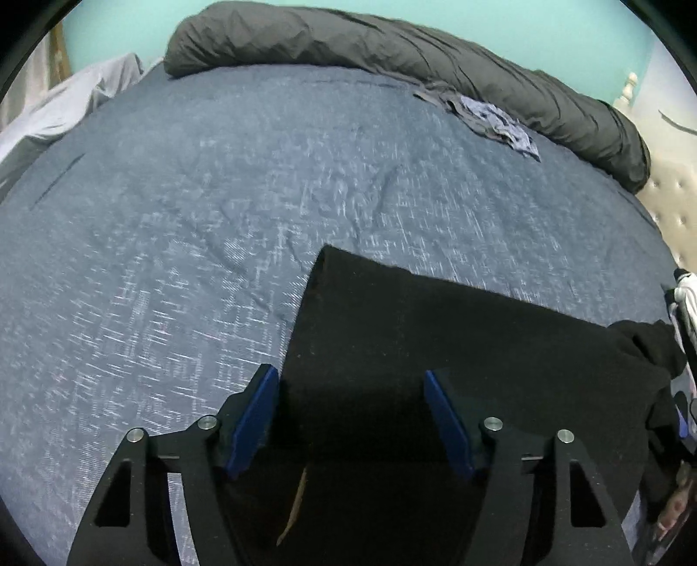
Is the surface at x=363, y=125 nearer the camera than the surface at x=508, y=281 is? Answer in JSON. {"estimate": false}
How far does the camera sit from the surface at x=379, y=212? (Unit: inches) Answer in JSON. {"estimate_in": 8.9}
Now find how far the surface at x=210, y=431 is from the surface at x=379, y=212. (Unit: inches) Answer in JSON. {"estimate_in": 8.2}
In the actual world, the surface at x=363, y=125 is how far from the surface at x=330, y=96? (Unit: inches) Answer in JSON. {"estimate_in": 5.4}
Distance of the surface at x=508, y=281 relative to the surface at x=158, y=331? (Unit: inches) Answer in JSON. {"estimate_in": 11.0}
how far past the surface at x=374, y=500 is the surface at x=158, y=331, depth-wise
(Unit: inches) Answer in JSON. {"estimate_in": 1.7}
